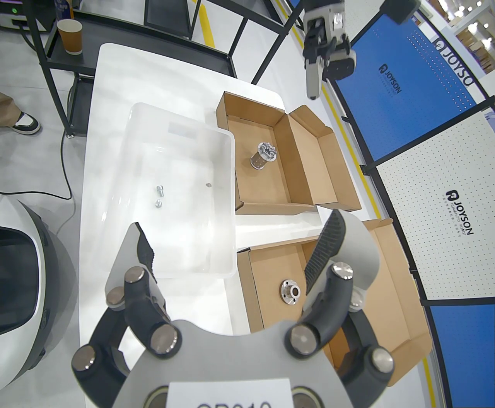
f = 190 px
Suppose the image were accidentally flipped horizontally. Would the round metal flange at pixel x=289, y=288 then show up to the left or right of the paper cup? Left
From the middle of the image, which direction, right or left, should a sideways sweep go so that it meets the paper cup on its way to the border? Left
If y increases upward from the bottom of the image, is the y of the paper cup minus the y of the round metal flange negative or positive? Positive
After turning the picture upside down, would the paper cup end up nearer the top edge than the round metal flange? No
